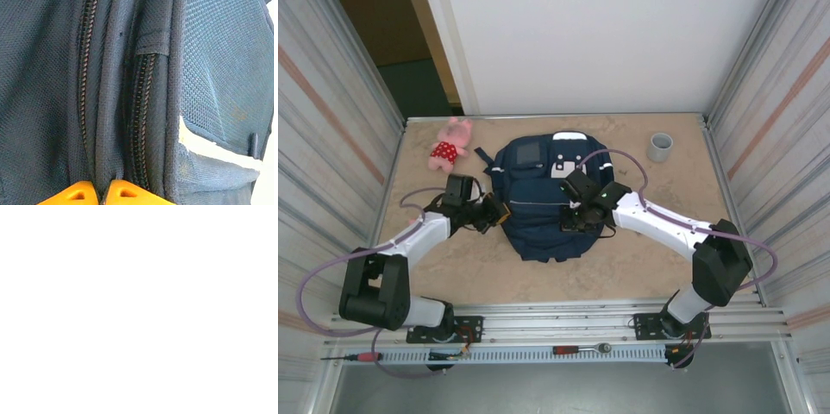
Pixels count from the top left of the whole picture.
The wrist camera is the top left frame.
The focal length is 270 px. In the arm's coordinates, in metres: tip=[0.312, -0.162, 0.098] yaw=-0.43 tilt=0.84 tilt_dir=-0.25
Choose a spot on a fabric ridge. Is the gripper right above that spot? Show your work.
Fabric ridge: pixel (108, 105)
Spot straight below the gripper: (30, 152)
Error right in the image ≈ 0.006 m
Error up in the image ≈ 0.032 m
Image right, in the arm's axes = (cos(yaw), sin(yaw)) = (cos(-0.43), sin(-0.43)) = (0.909, -0.417)
Image up, in the arm's axes = (-sin(yaw), cos(yaw)) = (0.417, 0.909)
Move = error right × image right + error up × image up = 0.006 × (0.909, -0.417) + 0.032 × (0.417, 0.909) = (0.019, 0.027) m
New position = tip + move = (0.312, -0.162) + (0.019, 0.027) = (0.331, -0.135) m
Distance to move = √(0.019² + 0.027²) = 0.033 m
Lined up (within 0.02 m)? 0.033 ≥ 0.02, so no
